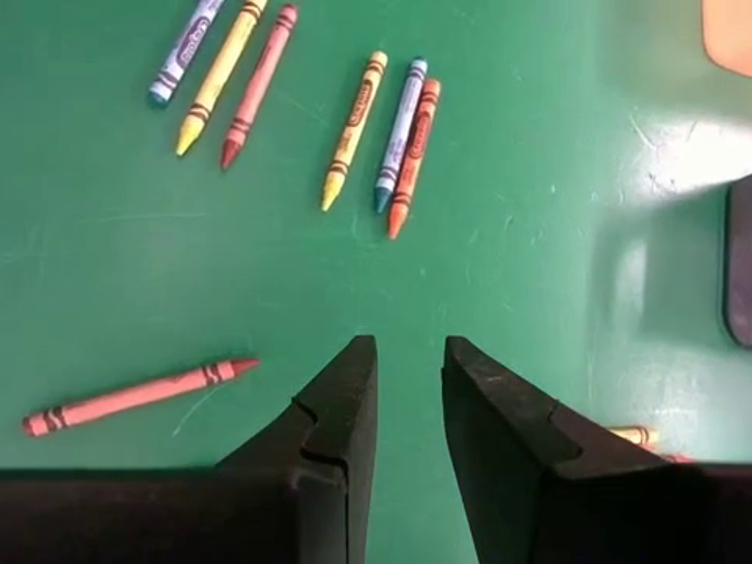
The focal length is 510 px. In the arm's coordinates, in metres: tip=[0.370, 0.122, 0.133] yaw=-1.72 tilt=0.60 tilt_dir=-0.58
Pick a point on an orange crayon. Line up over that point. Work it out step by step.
Orange crayon: pixel (431, 88)
Going straight down, the gripper lands at: (312, 368)
Error right in the image ≈ 0.059 m
Error up in the image ≈ 0.148 m
Image right, in the arm's axes = (cos(yaw), sin(yaw)) = (cos(-1.72), sin(-1.72)) = (-0.149, -0.989)
Image up, in the arm's axes = (-sin(yaw), cos(yaw)) = (0.989, -0.149)
Move = error right * image right + error up * image up = 0.059 * (-0.149, -0.989) + 0.148 * (0.989, -0.149) = (0.138, -0.080) m
Goal = tip + move = (0.370, 0.122) + (0.138, -0.080) = (0.508, 0.042) m
Length of the move = sqrt(0.138^2 + (-0.080)^2) = 0.160 m
Lined up to begin with (within 0.02 m)? 0.160 >= 0.02, so no
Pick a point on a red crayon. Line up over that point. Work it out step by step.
Red crayon: pixel (66, 415)
Going straight down, the gripper lands at: (312, 368)
Error right in the image ≈ -0.098 m
Error up in the image ≈ -0.020 m
Image right, in the arm's axes = (cos(yaw), sin(yaw)) = (cos(-1.72), sin(-1.72)) = (-0.149, -0.989)
Image up, in the arm's axes = (-sin(yaw), cos(yaw)) = (0.989, -0.149)
Move = error right * image right + error up * image up = -0.098 * (-0.149, -0.989) + (-0.020) * (0.989, -0.149) = (-0.005, 0.100) m
Goal = tip + move = (0.370, 0.122) + (-0.005, 0.100) = (0.365, 0.222) m
Length of the move = sqrt((-0.005)^2 + 0.100^2) = 0.100 m
Lined up to begin with (within 0.02 m)? 0.100 >= 0.02, so no
